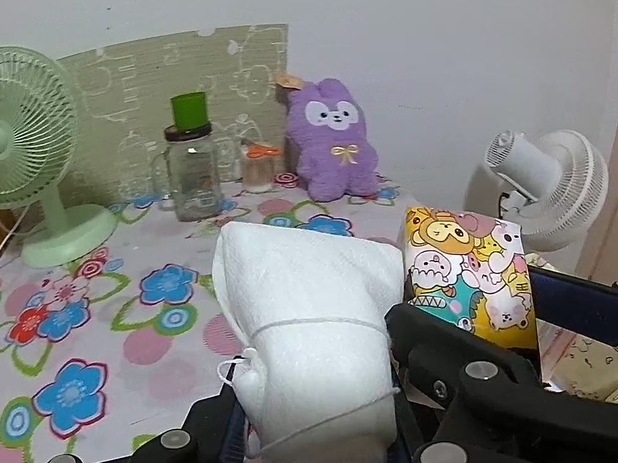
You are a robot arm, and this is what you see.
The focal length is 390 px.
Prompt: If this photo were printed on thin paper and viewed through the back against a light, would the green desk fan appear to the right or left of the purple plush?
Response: right

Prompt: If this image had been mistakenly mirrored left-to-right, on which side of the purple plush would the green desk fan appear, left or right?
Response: right

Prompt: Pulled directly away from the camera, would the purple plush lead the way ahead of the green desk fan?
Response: yes

